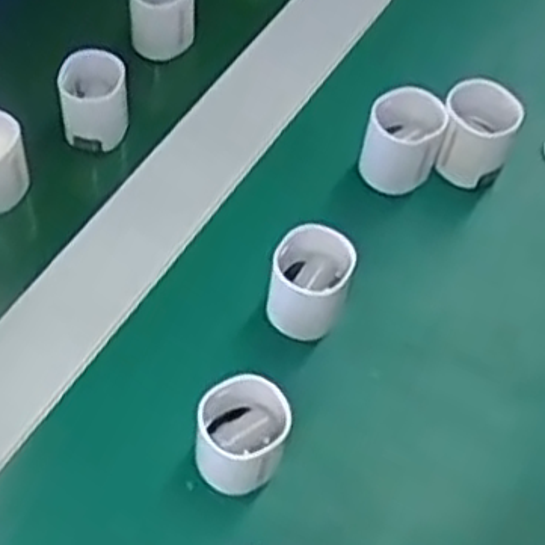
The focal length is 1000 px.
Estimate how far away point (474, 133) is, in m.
0.404
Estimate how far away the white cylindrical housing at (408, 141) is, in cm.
41.7
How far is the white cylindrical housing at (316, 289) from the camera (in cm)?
38.0
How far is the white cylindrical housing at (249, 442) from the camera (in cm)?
34.7
